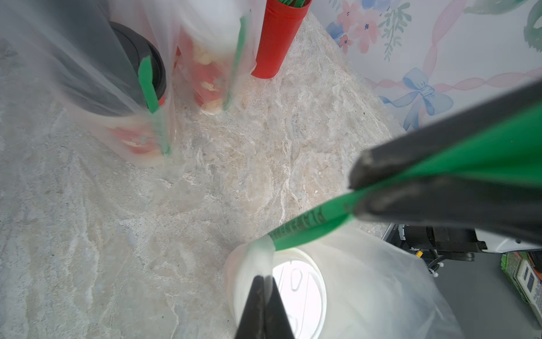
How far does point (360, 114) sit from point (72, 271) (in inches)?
25.24

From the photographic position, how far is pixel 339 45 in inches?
25.30

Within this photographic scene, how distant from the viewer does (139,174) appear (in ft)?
1.02

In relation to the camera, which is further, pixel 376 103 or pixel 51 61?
pixel 376 103

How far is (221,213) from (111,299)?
7.13 inches

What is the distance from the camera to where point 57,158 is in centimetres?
27.9

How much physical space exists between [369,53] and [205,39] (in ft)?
1.84

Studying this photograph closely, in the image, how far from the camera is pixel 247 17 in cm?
18.2

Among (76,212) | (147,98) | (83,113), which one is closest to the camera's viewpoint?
(147,98)

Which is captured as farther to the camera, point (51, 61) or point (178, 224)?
point (178, 224)

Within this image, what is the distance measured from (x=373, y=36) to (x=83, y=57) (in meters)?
0.67

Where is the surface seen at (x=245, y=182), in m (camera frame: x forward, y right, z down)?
(0.372, -0.049, 0.023)

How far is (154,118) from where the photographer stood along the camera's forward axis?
0.595ft

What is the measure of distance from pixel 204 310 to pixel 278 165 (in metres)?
0.27

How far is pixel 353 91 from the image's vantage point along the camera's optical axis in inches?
21.74

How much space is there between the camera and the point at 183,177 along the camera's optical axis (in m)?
0.33

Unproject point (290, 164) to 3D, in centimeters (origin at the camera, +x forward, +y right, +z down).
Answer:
(41.7, 4.1, -0.9)

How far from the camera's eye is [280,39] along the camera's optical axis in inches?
14.67

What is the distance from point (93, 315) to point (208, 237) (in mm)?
166

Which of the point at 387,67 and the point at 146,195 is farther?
the point at 387,67

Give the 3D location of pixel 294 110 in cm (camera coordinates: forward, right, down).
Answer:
(46.2, 5.6, -13.0)

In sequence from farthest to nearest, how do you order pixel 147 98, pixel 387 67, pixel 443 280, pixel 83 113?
pixel 387 67 → pixel 443 280 → pixel 83 113 → pixel 147 98

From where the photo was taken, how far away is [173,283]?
0.944ft
